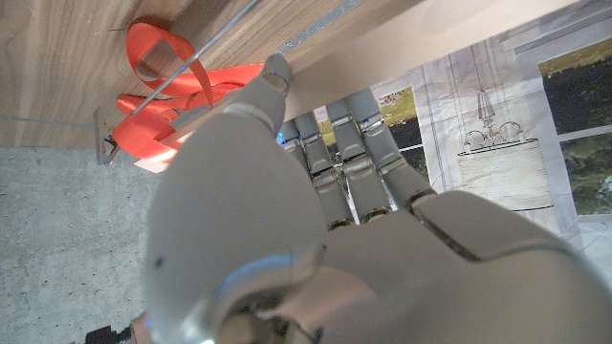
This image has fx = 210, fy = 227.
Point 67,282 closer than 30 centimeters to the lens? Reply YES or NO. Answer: NO.
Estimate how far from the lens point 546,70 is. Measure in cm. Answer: 36.1 centimeters or so.
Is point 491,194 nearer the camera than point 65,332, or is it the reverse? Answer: Point 491,194 is in front.
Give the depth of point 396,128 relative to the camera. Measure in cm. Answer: Close to 49.9 centimeters.
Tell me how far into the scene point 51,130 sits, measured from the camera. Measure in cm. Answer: It's about 50.2 centimeters away.
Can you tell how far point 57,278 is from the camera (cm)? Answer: The camera is 58.8 centimeters from point 57,278.
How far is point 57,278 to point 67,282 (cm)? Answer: roughly 2.3 centimeters
